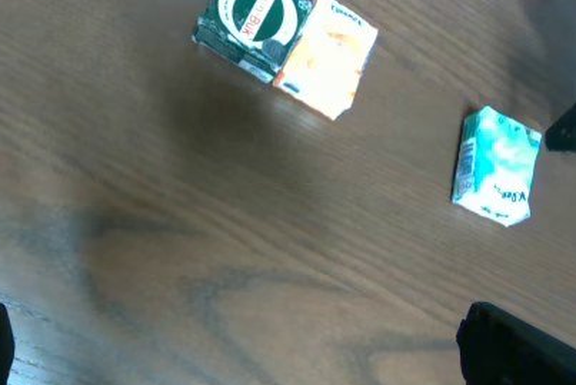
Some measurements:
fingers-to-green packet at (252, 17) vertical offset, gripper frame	2.6 centimetres up
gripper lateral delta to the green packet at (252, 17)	1.4 centimetres to the right
